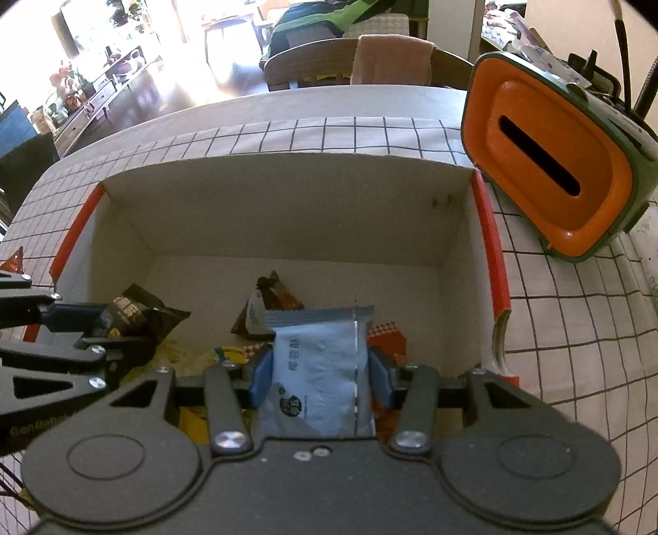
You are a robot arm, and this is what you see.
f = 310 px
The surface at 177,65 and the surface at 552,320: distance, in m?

4.220 m.

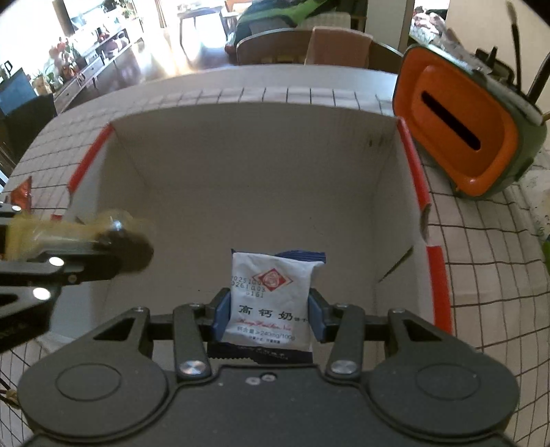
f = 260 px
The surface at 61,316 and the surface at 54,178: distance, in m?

0.330 m.

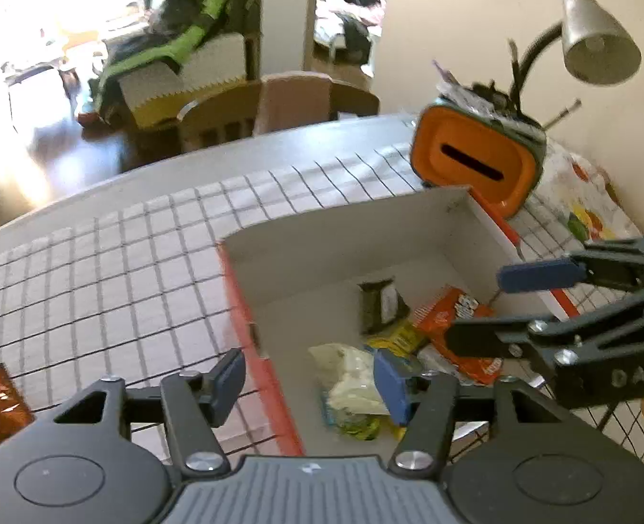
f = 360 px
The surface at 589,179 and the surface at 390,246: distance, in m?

0.543 m.

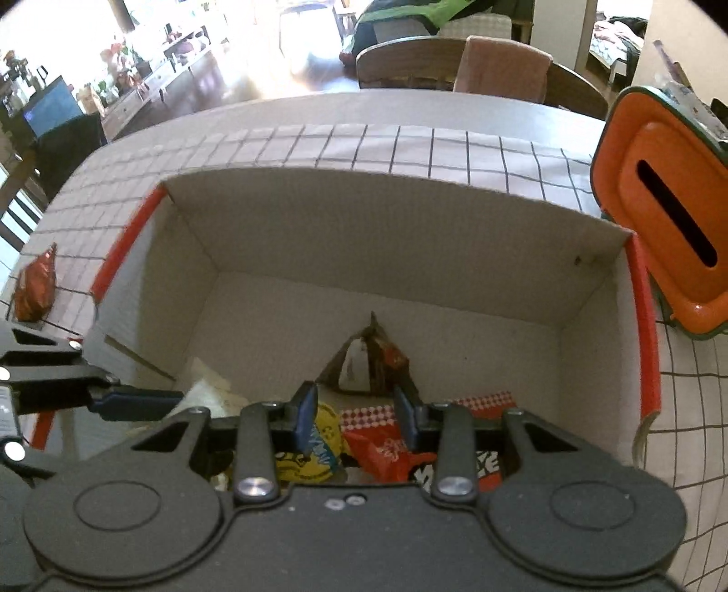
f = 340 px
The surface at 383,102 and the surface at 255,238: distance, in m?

0.291 m.

